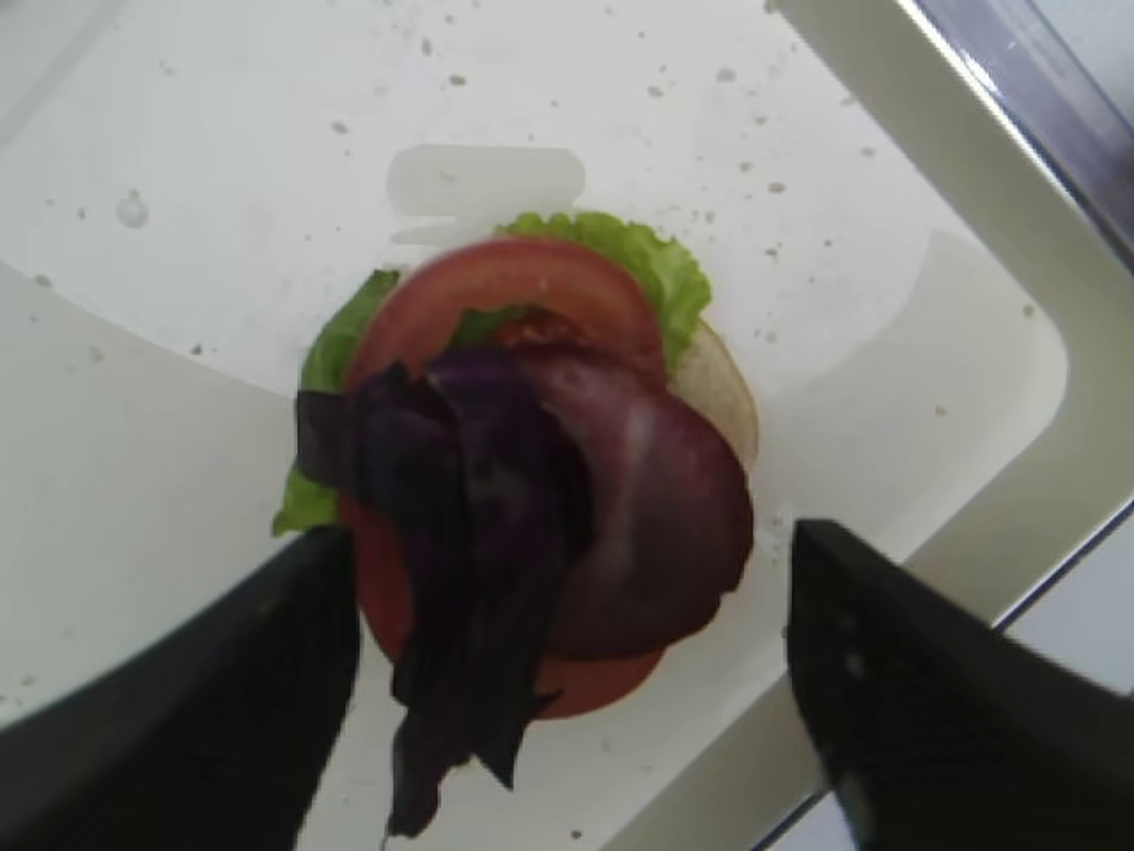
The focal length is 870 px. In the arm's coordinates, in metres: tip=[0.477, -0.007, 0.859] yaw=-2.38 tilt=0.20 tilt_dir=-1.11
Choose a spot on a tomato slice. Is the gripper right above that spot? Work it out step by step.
Tomato slice: pixel (502, 298)
Spot straight below the gripper: (568, 542)
Gap right in the picture ≈ -0.009 m
Gap up in the picture ≈ 0.037 m
Picture right, in the arm's axes = (cos(yaw), sin(yaw)) = (cos(-2.38), sin(-2.38)) = (-0.724, -0.690)
Picture up, in the arm's axes = (-sin(yaw), cos(yaw)) = (0.690, -0.724)
Move = gap right × picture right + gap up × picture up = -0.009 × (-0.724, -0.690) + 0.037 × (0.690, -0.724) = (0.032, -0.021) m
Target = tip + move = (0.477, -0.007) + (0.032, -0.021) = (0.509, -0.028) m
Length of the move = √(0.032² + (-0.021)²) = 0.038 m
Lined up (within 0.02 m)? 0.038 ≥ 0.02, so no
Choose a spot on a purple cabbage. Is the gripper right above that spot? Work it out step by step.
Purple cabbage: pixel (534, 513)
Spot straight below the gripper: (568, 542)
Gap right in the picture ≈ -0.005 m
Gap up in the picture ≈ 0.006 m
Picture right, in the arm's axes = (cos(yaw), sin(yaw)) = (cos(-2.38), sin(-2.38)) = (-0.724, -0.690)
Picture up, in the arm's axes = (-sin(yaw), cos(yaw)) = (0.690, -0.724)
Move = gap right × picture right + gap up × picture up = -0.005 × (-0.724, -0.690) + 0.006 × (0.690, -0.724) = (0.008, -0.001) m
Target = tip + move = (0.477, -0.007) + (0.008, -0.001) = (0.485, -0.008) m
Length of the move = √(0.008² + (-0.001)²) = 0.008 m
Lined up (within 0.02 m)? 0.008 < 0.02, so yes
